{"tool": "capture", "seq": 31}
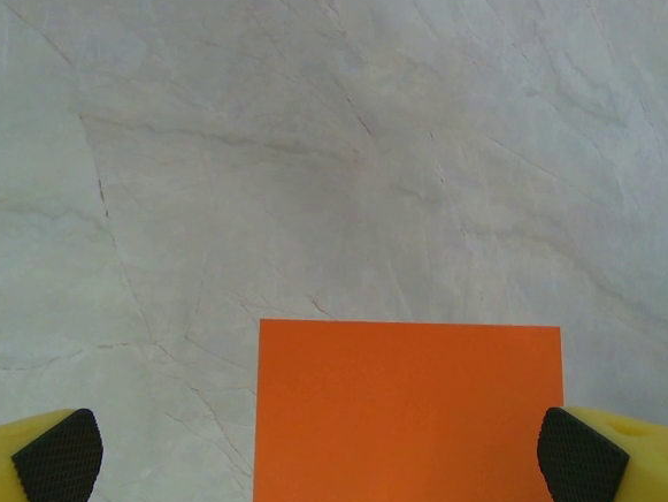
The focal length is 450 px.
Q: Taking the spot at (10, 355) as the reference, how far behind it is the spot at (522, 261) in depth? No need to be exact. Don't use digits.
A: ten centimetres
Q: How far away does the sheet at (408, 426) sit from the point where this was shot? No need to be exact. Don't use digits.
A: twenty-four centimetres
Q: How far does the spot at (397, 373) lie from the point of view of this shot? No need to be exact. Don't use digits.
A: twenty-four centimetres
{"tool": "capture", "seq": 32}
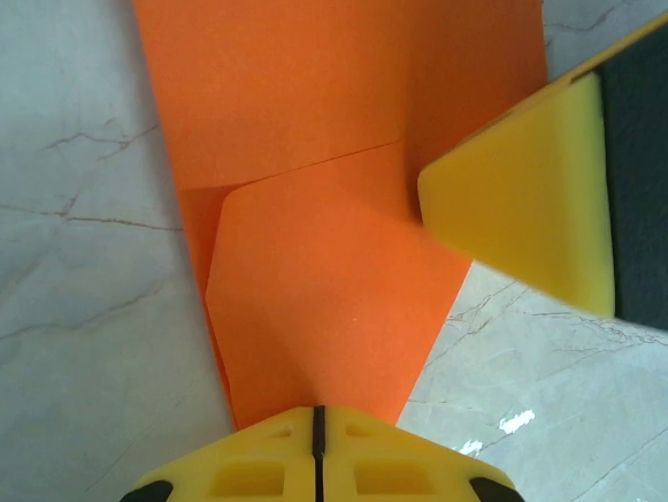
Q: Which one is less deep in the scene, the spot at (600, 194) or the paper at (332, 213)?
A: the spot at (600, 194)
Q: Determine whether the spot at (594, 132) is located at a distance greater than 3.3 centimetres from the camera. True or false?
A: true
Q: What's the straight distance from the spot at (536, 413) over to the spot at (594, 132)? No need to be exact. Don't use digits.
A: ten centimetres
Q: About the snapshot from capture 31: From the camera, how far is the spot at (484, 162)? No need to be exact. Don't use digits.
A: twenty-eight centimetres
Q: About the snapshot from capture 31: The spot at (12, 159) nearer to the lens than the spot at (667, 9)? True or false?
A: true
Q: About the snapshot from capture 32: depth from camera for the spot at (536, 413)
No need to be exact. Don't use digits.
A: thirteen centimetres
